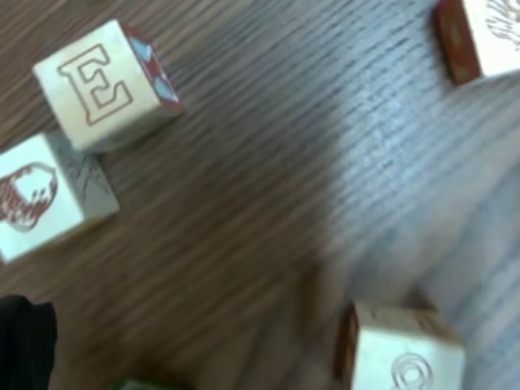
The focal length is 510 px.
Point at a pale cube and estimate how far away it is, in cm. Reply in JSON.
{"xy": [39, 187], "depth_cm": 15.1}
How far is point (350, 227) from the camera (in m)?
0.175
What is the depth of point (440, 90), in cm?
17.2
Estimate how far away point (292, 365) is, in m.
0.176
